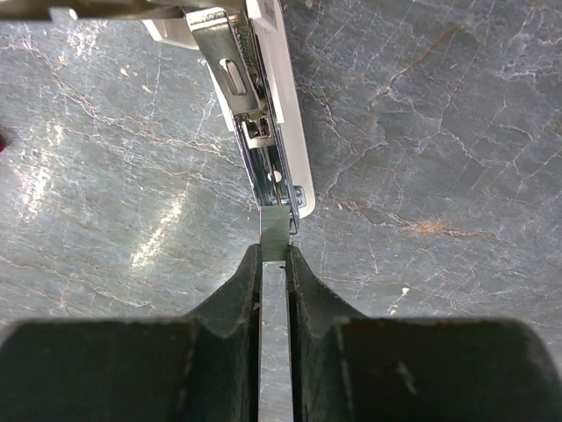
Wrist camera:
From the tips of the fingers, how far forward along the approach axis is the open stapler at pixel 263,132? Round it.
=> 0.02 m
